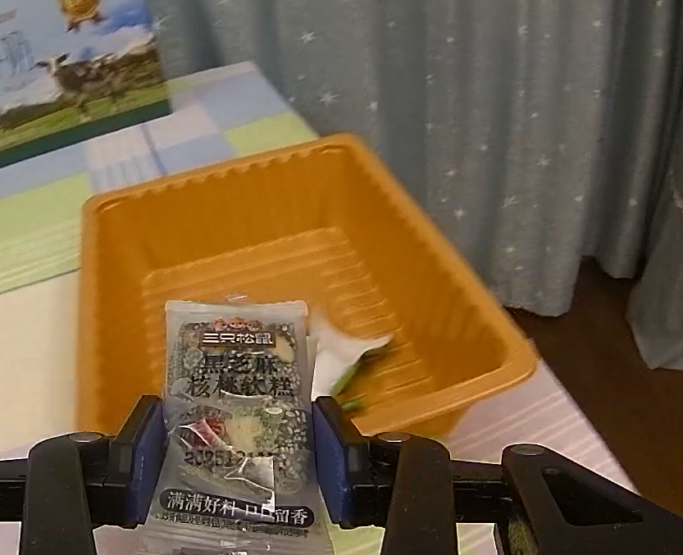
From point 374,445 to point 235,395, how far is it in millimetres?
46

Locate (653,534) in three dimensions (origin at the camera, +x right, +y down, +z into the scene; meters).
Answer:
(0.041, 0.032, 0.067)

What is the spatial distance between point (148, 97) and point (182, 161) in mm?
142

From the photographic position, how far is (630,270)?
149.2 cm

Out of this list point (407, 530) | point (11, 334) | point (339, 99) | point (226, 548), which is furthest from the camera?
point (339, 99)

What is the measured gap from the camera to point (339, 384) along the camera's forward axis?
0.33 metres

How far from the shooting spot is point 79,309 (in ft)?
1.09

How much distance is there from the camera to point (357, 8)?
0.91 meters

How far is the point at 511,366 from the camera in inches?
10.75

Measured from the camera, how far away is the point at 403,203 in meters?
0.39

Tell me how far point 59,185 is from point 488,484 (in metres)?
0.60

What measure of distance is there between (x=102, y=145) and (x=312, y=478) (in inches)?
24.15

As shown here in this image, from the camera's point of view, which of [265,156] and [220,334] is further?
[265,156]

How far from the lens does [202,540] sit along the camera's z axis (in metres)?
0.12

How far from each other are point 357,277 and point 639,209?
3.926ft

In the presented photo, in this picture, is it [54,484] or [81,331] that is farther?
[81,331]

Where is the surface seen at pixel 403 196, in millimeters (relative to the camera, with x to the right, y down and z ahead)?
(41, -52, 394)

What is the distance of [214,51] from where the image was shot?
34.31 inches

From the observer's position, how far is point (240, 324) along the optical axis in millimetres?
154

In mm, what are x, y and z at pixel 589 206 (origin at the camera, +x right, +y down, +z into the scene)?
(543, -148, 1256)

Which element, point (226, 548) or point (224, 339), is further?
point (224, 339)

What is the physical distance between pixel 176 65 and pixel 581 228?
0.91m

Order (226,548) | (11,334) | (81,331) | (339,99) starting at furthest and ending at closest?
(339,99) → (11,334) → (81,331) → (226,548)
